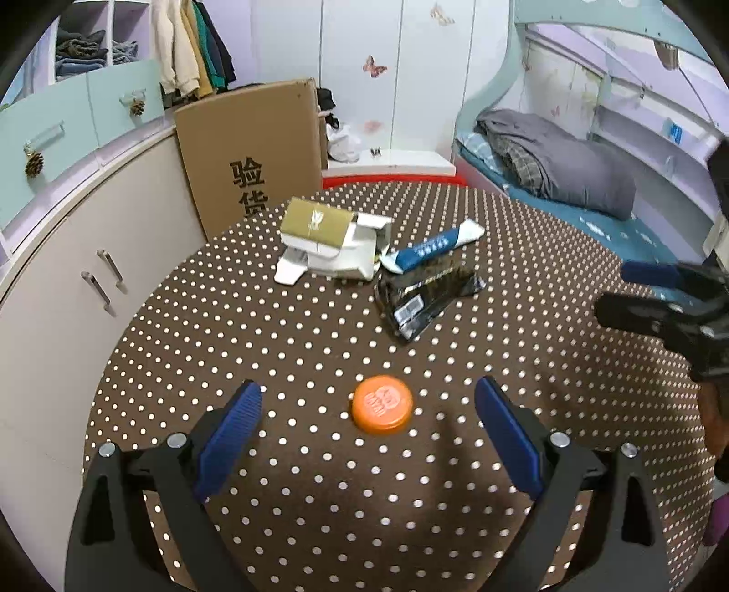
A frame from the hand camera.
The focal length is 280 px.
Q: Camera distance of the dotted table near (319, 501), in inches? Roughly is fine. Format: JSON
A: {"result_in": 4}
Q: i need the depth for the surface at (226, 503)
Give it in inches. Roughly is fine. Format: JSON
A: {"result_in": 4}
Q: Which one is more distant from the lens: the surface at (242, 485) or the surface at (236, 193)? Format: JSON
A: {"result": "surface at (236, 193)"}
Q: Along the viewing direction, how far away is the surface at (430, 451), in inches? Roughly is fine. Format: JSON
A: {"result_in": 5}
